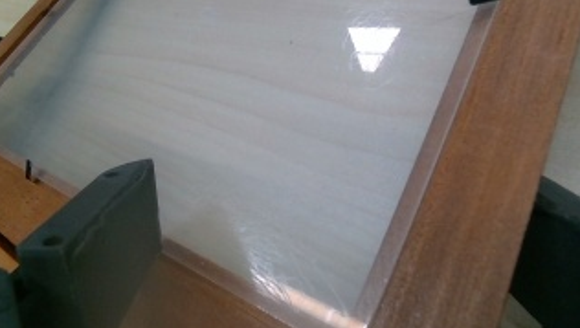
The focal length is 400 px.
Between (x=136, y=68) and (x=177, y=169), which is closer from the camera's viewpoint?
(x=177, y=169)

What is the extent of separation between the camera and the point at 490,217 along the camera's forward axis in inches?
2.59

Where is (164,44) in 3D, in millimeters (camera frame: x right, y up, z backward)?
(-64, 61, -202)

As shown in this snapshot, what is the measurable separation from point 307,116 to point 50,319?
0.103 metres

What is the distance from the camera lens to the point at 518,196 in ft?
0.215

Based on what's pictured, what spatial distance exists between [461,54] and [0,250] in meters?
0.142

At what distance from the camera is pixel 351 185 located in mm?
129

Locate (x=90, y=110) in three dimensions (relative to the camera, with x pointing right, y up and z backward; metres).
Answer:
(-0.108, 0.029, -0.212)

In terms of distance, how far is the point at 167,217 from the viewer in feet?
0.525

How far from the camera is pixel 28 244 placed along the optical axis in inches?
2.48

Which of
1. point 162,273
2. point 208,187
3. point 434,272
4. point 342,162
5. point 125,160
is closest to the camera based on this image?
point 434,272

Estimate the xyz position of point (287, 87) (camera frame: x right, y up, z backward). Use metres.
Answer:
(-0.001, 0.030, -0.155)

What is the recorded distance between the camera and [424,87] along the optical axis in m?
0.129

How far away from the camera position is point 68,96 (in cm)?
22.8

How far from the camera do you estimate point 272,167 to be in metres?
0.145

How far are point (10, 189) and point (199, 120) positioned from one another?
0.241ft

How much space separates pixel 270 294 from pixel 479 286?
7.8cm

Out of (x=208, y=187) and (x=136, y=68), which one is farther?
(x=136, y=68)

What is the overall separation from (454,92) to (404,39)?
0.130ft

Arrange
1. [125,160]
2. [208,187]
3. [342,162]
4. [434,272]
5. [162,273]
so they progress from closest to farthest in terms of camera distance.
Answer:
1. [434,272]
2. [162,273]
3. [342,162]
4. [208,187]
5. [125,160]

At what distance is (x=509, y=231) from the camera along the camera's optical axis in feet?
0.209

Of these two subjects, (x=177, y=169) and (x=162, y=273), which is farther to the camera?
(x=177, y=169)

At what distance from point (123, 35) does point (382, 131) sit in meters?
0.167
